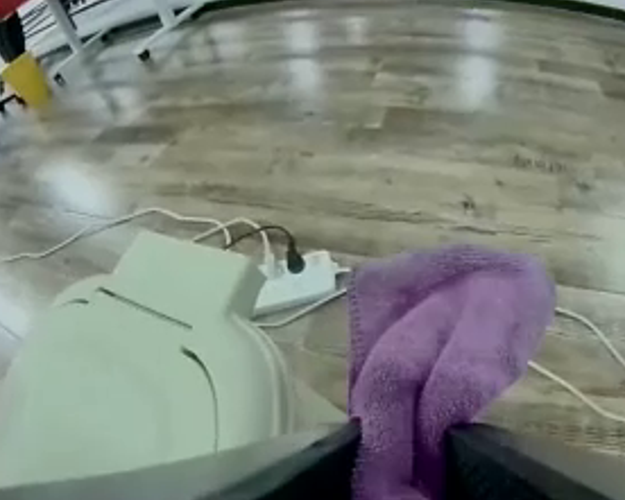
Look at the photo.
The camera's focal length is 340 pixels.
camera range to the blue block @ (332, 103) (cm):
not in view
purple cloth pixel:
(420, 421)
